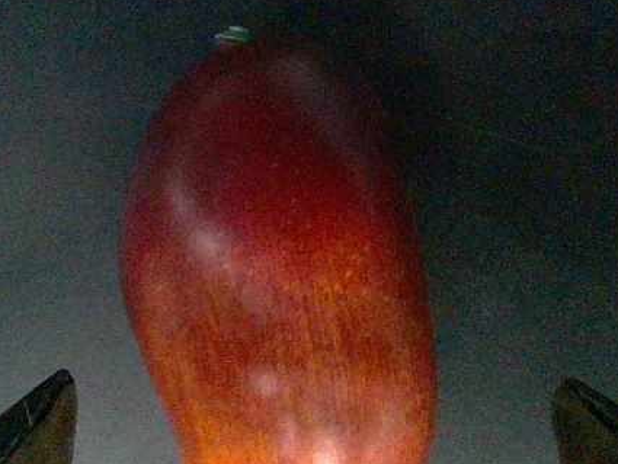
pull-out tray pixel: Pull-out tray not visible.
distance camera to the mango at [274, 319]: 0.096 m.
